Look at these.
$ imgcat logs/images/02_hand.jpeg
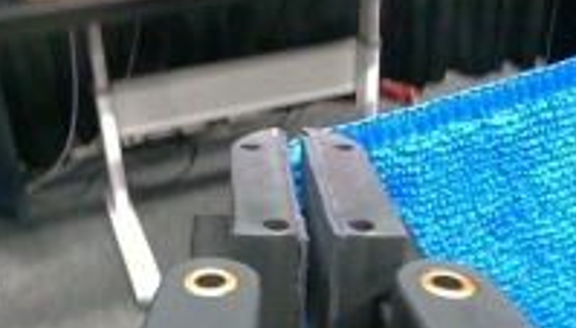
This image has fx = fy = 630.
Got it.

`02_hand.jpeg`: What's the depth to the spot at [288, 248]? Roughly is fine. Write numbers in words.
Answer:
Seventy-nine millimetres.
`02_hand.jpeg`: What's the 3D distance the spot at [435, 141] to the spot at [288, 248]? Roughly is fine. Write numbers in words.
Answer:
Seventy-six millimetres.
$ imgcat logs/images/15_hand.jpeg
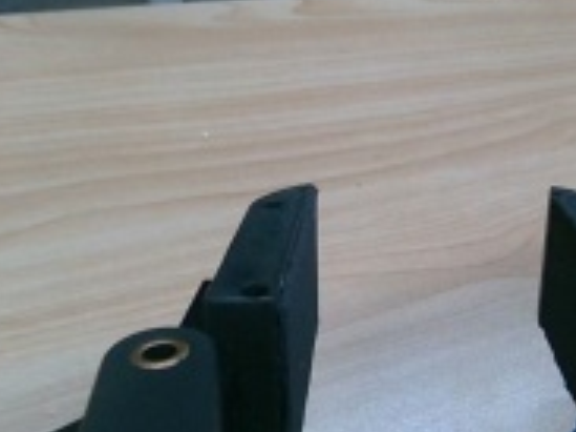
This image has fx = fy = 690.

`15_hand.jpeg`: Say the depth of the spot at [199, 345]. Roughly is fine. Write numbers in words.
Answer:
Seventy-one millimetres.
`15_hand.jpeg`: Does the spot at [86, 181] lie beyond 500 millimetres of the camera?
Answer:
No.
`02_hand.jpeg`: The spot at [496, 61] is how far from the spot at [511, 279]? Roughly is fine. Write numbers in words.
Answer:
Two thousand five hundred eighteen millimetres.
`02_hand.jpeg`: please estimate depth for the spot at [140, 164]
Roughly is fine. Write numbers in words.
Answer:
One thousand nine hundred fifty-four millimetres.
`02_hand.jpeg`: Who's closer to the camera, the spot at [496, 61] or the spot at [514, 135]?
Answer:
The spot at [514, 135].
